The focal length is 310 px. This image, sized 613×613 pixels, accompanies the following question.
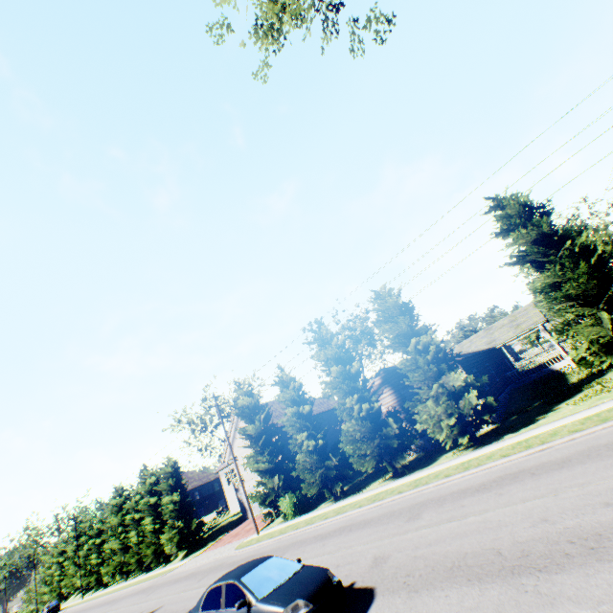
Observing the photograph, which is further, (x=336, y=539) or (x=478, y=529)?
(x=336, y=539)

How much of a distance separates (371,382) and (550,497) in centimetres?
1685

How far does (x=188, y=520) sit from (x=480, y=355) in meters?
36.2

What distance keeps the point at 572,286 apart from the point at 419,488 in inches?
449

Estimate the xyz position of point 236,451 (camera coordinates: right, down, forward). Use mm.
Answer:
(-8498, 17517, 37000)

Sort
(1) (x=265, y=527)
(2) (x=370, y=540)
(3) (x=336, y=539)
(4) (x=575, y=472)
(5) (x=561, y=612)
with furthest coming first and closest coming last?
(1) (x=265, y=527)
(3) (x=336, y=539)
(2) (x=370, y=540)
(4) (x=575, y=472)
(5) (x=561, y=612)

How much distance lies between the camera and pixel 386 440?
19.6 meters

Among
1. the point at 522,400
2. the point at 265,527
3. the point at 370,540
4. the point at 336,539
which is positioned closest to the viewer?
the point at 370,540

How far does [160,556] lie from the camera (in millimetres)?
35906

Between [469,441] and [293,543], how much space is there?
11.5 metres

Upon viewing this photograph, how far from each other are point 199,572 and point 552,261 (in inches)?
1143

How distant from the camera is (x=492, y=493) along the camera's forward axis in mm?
9703

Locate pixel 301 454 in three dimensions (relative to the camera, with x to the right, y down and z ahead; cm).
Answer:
(-39, 1109, 2297)

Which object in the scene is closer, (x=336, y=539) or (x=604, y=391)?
(x=336, y=539)

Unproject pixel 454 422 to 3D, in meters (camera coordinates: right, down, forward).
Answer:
(7.97, 6.26, 16.50)

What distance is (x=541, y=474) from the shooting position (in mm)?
9289

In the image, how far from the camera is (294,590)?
703 cm

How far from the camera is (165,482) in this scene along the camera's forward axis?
36438 millimetres

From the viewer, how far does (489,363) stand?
27703 mm

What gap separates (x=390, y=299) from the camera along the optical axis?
763 inches

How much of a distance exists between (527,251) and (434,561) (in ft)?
46.6

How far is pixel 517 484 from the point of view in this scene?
9.48 meters

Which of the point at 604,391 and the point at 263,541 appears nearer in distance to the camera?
the point at 604,391
